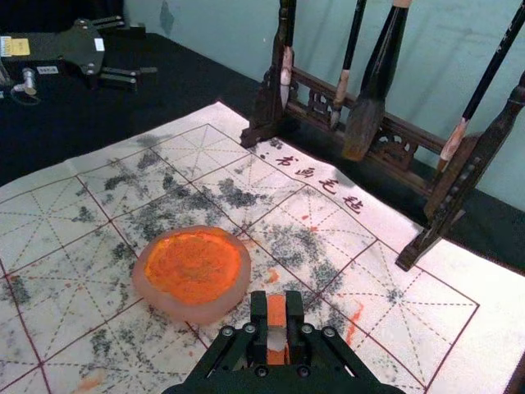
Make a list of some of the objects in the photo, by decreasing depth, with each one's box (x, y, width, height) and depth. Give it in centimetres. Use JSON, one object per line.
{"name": "calligraphy brush", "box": [281, 0, 15, 110], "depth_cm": 36.2}
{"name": "white calligraphy mat", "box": [0, 103, 525, 291], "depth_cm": 32.5}
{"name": "calligraphy brush", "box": [331, 0, 36, 129], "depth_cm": 32.1}
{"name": "dark wooden brush rack", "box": [241, 0, 284, 271], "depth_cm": 31.9}
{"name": "calligraphy brush", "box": [343, 0, 70, 161], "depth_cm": 29.4}
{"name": "orange paint dish", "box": [132, 226, 119, 97], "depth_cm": 27.5}
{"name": "calligraphy brush", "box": [437, 0, 88, 174], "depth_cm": 25.9}

